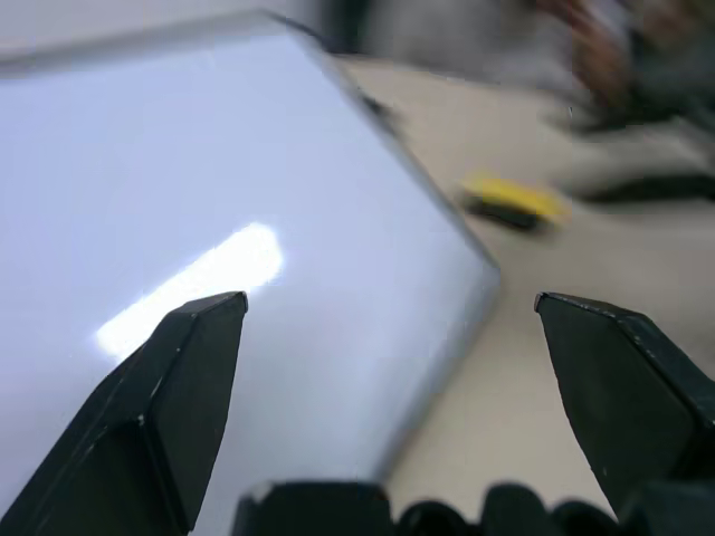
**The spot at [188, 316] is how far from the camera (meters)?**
0.075 meters

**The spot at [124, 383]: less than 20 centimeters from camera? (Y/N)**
Y

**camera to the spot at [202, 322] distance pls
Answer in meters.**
0.076 meters

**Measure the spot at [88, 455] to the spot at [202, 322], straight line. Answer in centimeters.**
2.6 centimeters

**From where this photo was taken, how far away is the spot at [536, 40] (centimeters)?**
83.7 centimeters

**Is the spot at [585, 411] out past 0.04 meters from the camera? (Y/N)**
Y

